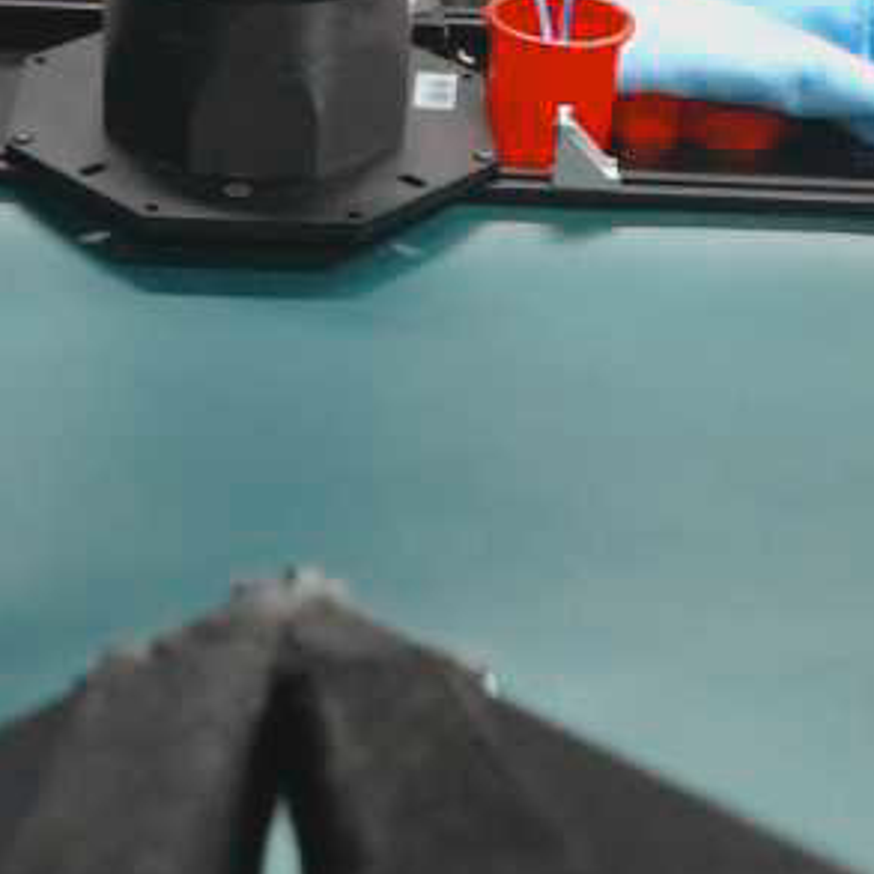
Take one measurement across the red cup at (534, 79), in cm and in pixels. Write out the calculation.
True size ≈ 5.3 cm
Opposite edges: (490, 79), (615, 79)
Size in pixels = 615 - 490 = 125 px
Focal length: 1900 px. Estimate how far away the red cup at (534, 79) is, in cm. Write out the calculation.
Distance from the camera = focal length * true size / size in pixels = 1900 * 5.3 / 125 = 80.6 cm
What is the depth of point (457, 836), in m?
0.074
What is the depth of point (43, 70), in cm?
83.8
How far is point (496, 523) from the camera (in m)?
0.615
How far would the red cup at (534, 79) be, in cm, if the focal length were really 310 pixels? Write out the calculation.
Distance from the camera = focal length * true size / size in pixels = 310 * 5.3 / 125 = 13.1 cm
